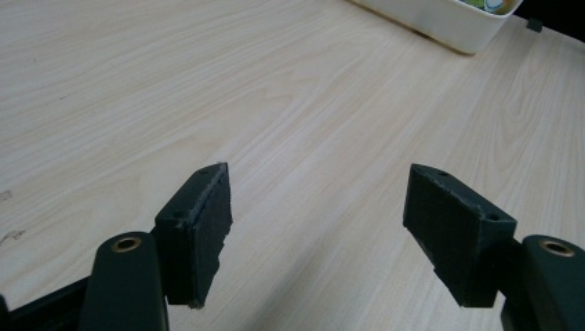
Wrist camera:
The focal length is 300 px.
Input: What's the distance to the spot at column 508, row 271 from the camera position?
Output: Approx. 2.7 inches.
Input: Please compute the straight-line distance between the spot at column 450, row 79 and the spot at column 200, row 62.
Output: Approx. 9.9 inches.
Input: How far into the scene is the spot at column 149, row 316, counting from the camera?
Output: Approx. 1.9 inches.
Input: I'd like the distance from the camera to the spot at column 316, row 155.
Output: Approx. 8.4 inches.
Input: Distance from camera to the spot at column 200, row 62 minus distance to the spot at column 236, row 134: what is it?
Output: Approx. 1.8 inches.
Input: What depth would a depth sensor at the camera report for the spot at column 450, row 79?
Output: Approx. 12.3 inches.
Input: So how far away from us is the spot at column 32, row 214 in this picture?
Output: Approx. 6.1 inches.
